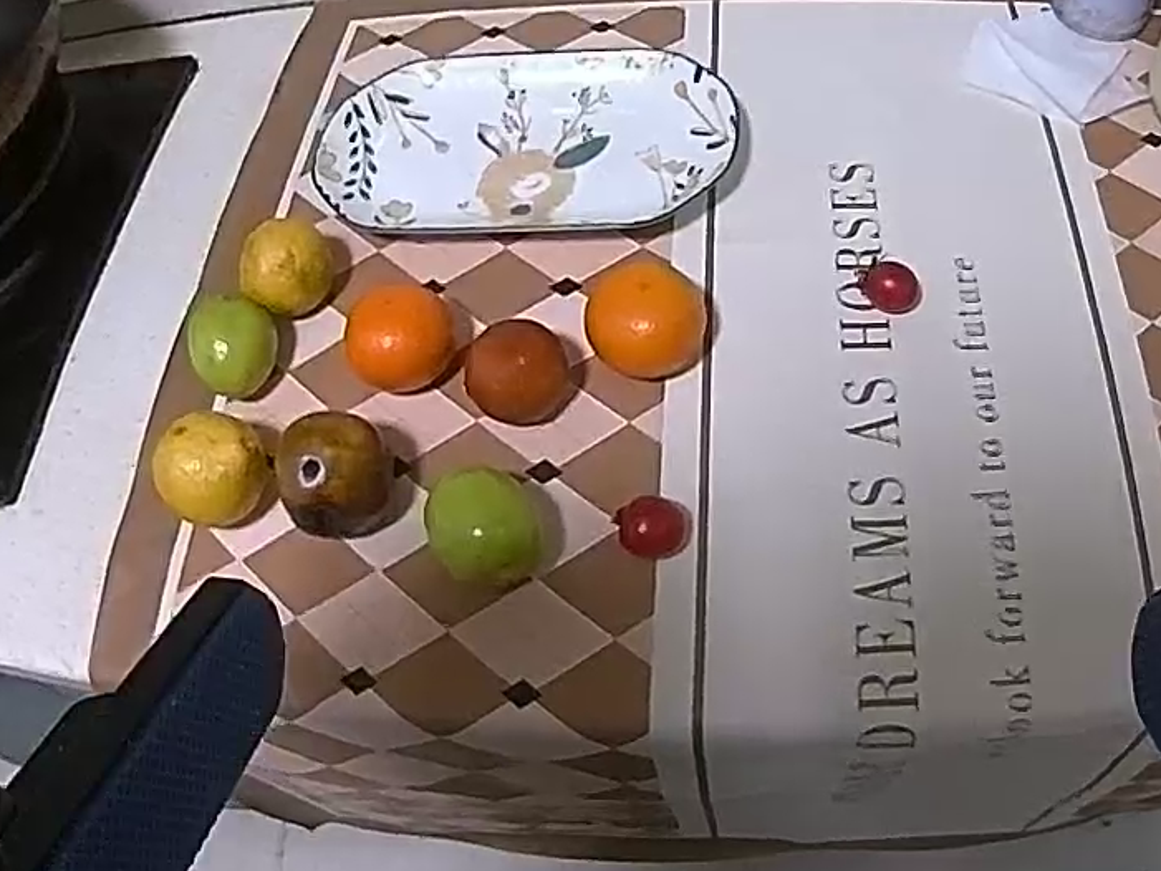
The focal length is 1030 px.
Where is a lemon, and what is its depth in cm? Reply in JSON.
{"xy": [212, 472], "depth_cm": 47.8}
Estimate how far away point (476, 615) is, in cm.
48.4
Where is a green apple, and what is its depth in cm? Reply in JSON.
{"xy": [487, 532], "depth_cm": 46.7}
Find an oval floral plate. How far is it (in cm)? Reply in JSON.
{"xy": [534, 136], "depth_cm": 67.0}
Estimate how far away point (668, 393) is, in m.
0.558
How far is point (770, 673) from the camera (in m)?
0.461
